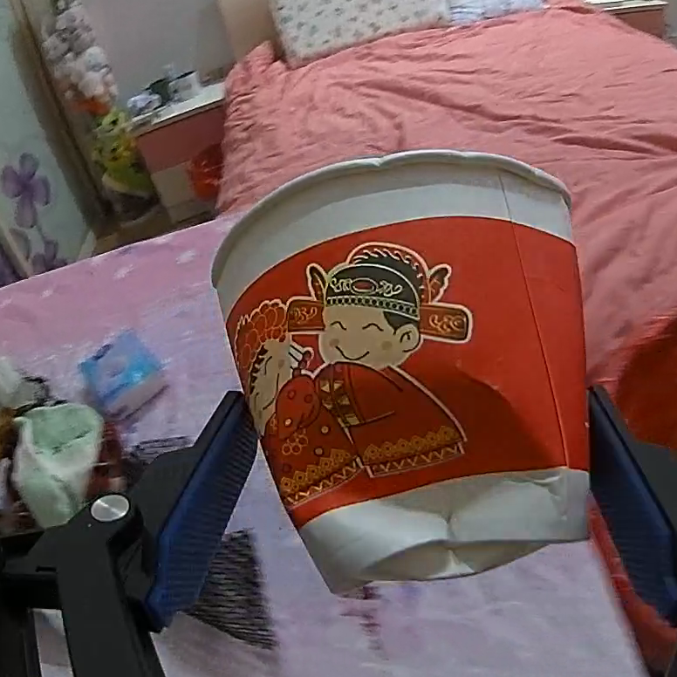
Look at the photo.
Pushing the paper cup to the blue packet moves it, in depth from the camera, farther
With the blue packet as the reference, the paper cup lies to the right in the picture.
